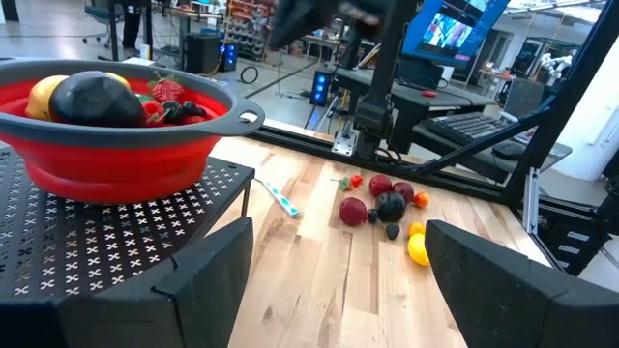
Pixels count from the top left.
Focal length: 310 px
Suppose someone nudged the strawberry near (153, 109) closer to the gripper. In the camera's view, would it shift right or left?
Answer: Right.
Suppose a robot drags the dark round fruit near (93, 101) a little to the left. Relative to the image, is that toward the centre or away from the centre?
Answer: Away from the centre.
